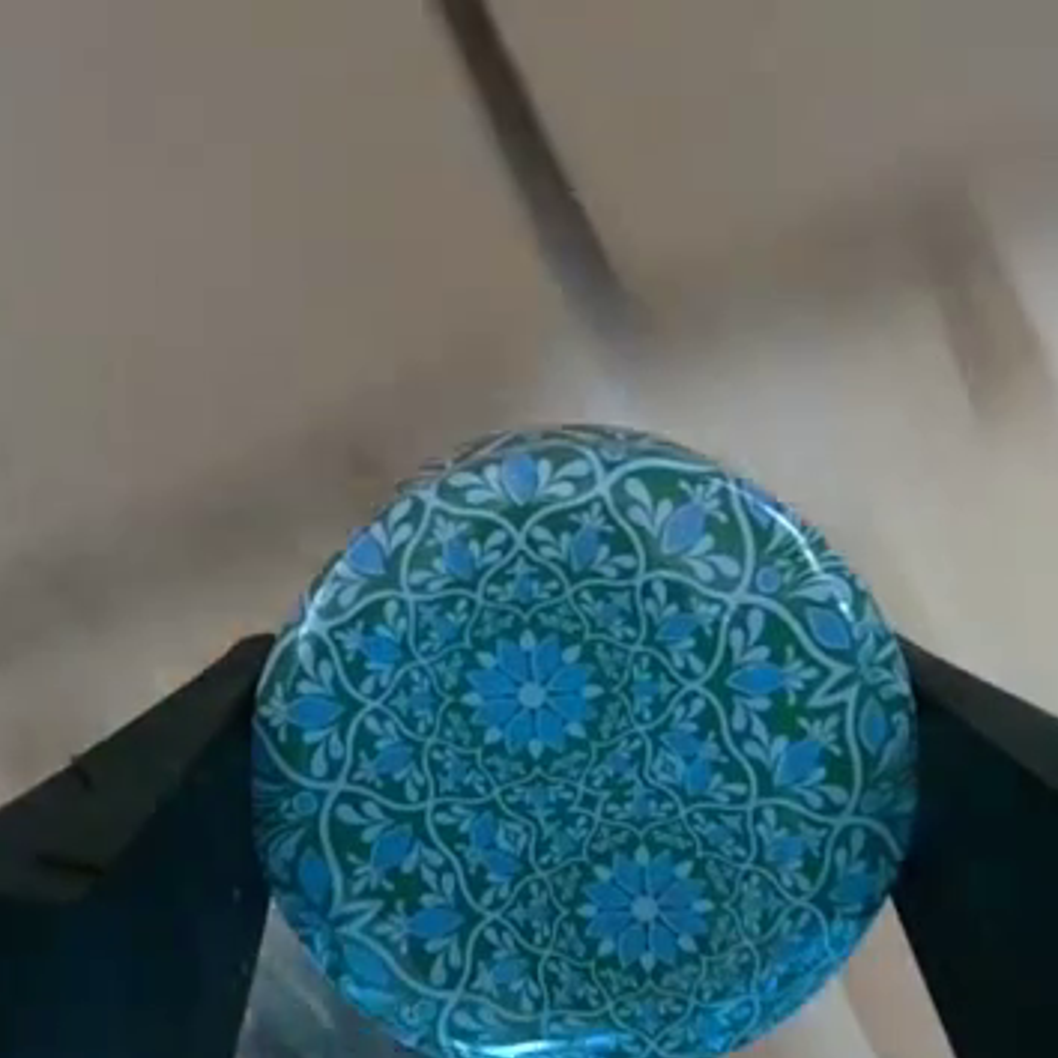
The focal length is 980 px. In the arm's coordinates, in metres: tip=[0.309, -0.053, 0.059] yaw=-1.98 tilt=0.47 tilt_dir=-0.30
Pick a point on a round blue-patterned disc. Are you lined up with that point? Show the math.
Round blue-patterned disc: at (578, 745)
Going straight down, the gripper lands at: (577, 708)
Offset right in the image ≈ -0.001 m
Offset up in the image ≈ -0.002 m
Image right, in the arm's axes = (cos(yaw), sin(yaw)) = (cos(-1.98), sin(-1.98)) = (-0.398, -0.917)
Image up, in the arm's axes = (-sin(yaw), cos(yaw)) = (0.917, -0.398)
Move = offset right * image right + offset up * image up = -0.001 * (-0.398, -0.917) + (-0.002) * (0.917, -0.398) = (-0.001, 0.002) m
New position = tip + move = (0.309, -0.053) + (-0.001, 0.002) = (0.308, -0.051) m
Distance to move = sqrt((-0.001)^2 + 0.002^2) = 0.002 m
Lined up (within 0.02 m)? 0.002 < 0.02, so yes
